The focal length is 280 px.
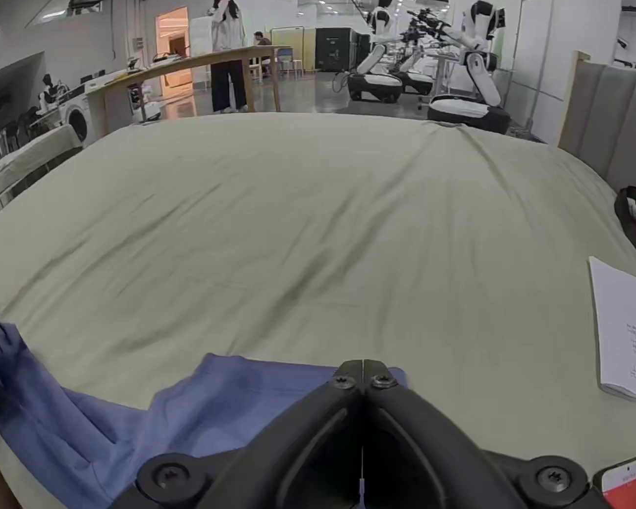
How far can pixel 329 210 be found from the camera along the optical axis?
15.49 inches

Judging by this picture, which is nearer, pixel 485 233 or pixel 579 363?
pixel 579 363

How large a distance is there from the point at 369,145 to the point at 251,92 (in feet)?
4.93

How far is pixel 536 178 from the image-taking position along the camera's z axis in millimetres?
465

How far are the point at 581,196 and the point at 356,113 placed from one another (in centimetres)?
289.9

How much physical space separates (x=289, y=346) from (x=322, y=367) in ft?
0.12

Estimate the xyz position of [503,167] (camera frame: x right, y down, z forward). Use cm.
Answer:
(40.7, -19.5, 50.5)

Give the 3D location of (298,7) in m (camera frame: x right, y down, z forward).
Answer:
(-0.830, -6.464, 5.493)

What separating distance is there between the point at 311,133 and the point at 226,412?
2.247ft

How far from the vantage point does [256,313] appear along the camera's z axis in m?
0.26

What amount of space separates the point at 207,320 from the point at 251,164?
0.38 metres

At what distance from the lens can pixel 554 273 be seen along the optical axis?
263 mm

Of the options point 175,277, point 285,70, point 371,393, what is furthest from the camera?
point 285,70

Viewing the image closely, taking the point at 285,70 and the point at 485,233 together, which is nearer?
the point at 485,233

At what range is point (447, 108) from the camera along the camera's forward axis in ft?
6.24

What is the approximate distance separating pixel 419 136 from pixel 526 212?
408 mm

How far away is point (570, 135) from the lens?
1.950ft

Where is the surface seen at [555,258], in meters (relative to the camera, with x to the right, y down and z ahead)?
(0.316, 0.008, 0.280)

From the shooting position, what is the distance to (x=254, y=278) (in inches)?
11.72

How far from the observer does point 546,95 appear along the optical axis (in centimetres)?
185.6

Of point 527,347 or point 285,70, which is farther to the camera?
point 285,70

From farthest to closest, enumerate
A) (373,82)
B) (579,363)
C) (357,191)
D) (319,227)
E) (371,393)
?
(373,82), (357,191), (319,227), (579,363), (371,393)

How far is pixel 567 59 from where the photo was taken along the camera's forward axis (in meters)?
1.41
